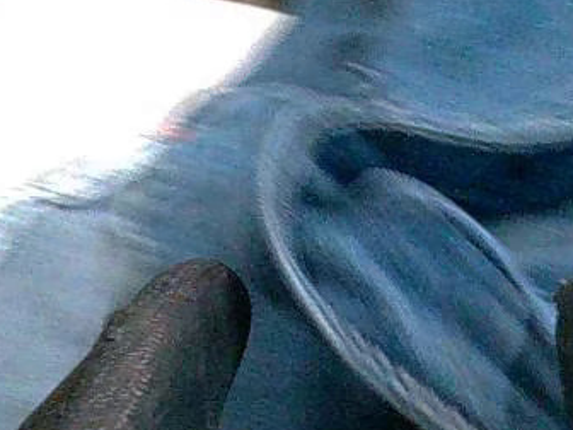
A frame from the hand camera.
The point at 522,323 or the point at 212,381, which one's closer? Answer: The point at 212,381
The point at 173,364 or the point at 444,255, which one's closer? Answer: The point at 173,364
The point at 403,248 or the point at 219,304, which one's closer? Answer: The point at 219,304
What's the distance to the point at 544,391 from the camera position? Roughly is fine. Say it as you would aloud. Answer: Four inches
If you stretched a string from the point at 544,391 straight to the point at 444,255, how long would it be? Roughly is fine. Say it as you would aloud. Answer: One inch
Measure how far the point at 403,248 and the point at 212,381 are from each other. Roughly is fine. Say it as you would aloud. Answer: Two inches
